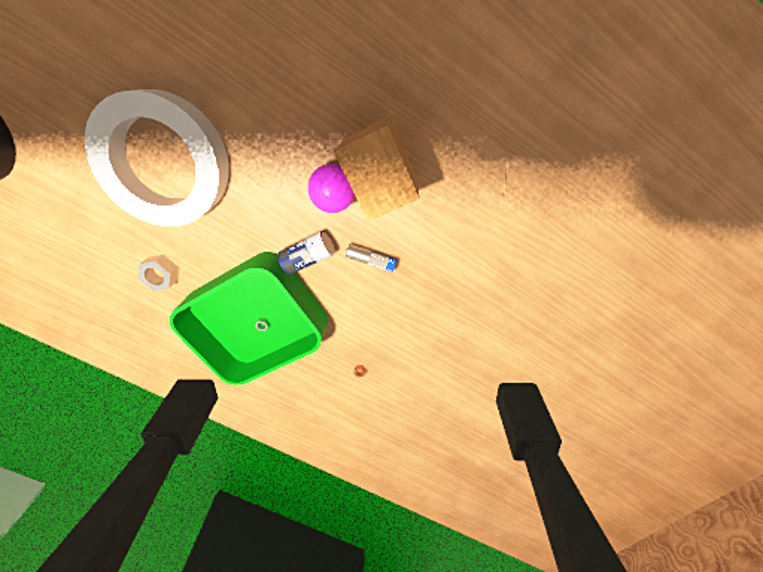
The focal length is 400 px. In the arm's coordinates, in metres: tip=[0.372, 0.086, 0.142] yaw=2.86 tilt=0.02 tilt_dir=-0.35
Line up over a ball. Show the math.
Ball: pixel (330, 189)
Spot straight below the gripper: (386, 185)
Gap right in the image ≈ -0.047 m
Gap up in the image ≈ -0.009 m
Image right, in the arm's axes = (cos(yaw), sin(yaw)) = (cos(2.86), sin(2.86)) = (-0.961, 0.278)
Image up, in the arm's axes = (-sin(yaw), cos(yaw)) = (-0.278, -0.961)
Move = gap right × image right + gap up × image up = -0.047 × (-0.961, 0.278) + (-0.009) × (-0.278, -0.961) = (0.048, -0.004) m
Goal = tip + move = (0.372, 0.086) + (0.048, -0.004) = (0.420, 0.082) m
Distance to move = √(0.048² + (-0.004)²) = 0.048 m
Lined up before moving (within 0.02 m)? 0.048 ≥ 0.02, so no
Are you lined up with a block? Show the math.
Block: pixel (377, 169)
Spot straight below the gripper: (386, 185)
Gap right in the image ≈ -0.006 m
Gap up in the image ≈ 0.012 m
Image right, in the arm's axes = (cos(yaw), sin(yaw)) = (cos(2.86), sin(2.86)) = (-0.961, 0.278)
Image up, in the arm's axes = (-sin(yaw), cos(yaw)) = (-0.278, -0.961)
Move = gap right × image right + gap up × image up = -0.006 × (-0.961, 0.278) + 0.012 × (-0.278, -0.961) = (0.002, -0.013) m
Goal = tip + move = (0.372, 0.086) + (0.002, -0.013) = (0.374, 0.073) m
Distance to move = √(0.002² + (-0.013)²) = 0.013 m
Lined up (within 0.02 m)? 0.013 < 0.02, so yes
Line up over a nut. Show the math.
Nut: pixel (154, 277)
Spot straight below the gripper: (386, 185)
Gap right in the image ≈ -0.249 m
Gap up in the image ≈ -0.116 m
Image right, in the arm's axes = (cos(yaw), sin(yaw)) = (cos(2.86), sin(2.86)) = (-0.961, 0.278)
Image up, in the arm's axes = (-sin(yaw), cos(yaw)) = (-0.278, -0.961)
Move = gap right × image right + gap up × image up = -0.249 × (-0.961, 0.278) + (-0.116) × (-0.278, -0.961) = (0.272, 0.042) m
Goal = tip + move = (0.372, 0.086) + (0.272, 0.042) = (0.644, 0.128) m
Distance to move = √(0.272² + 0.042²) = 0.275 m
Lined up before moving (within 0.02 m)? 0.275 ≥ 0.02, so no
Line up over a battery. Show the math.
Battery: pixel (370, 258)
Spot straight below the gripper: (386, 185)
Gap right in the image ≈ -0.017 m
Gap up in the image ≈ -0.086 m
Image right, in the arm's axes = (cos(yaw), sin(yaw)) = (cos(2.86), sin(2.86)) = (-0.961, 0.278)
Image up, in the arm's axes = (-sin(yaw), cos(yaw)) = (-0.278, -0.961)
Move = gap right × image right + gap up × image up = -0.017 × (-0.961, 0.278) + (-0.086) × (-0.278, -0.961) = (0.040, 0.078) m
Goal = tip + move = (0.372, 0.086) + (0.040, 0.078) = (0.412, 0.164) m
Distance to move = √(0.040² + 0.078²) = 0.088 m
Lined up before moving (within 0.02 m)? 0.088 ≥ 0.02, so no
